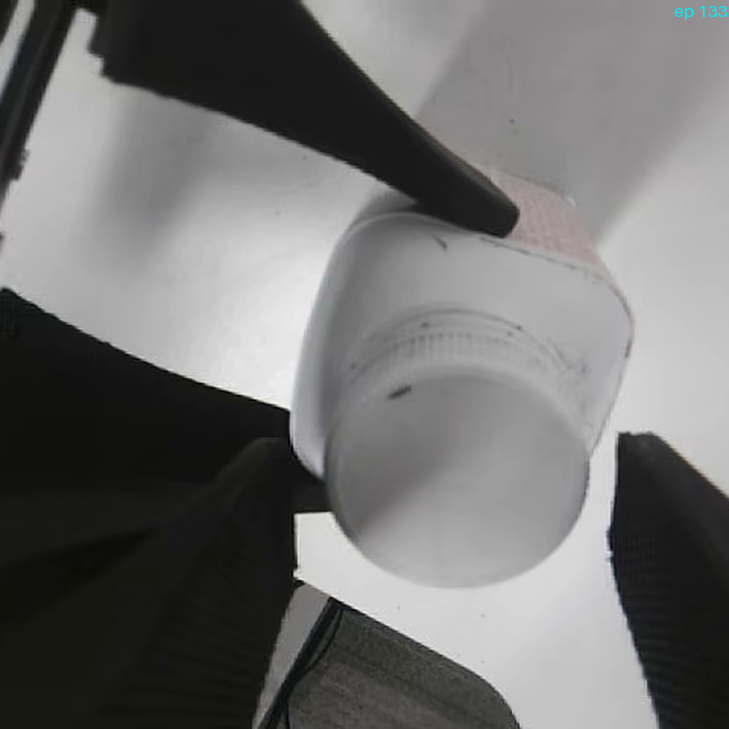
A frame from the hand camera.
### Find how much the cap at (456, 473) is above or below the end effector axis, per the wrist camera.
1.2 cm up

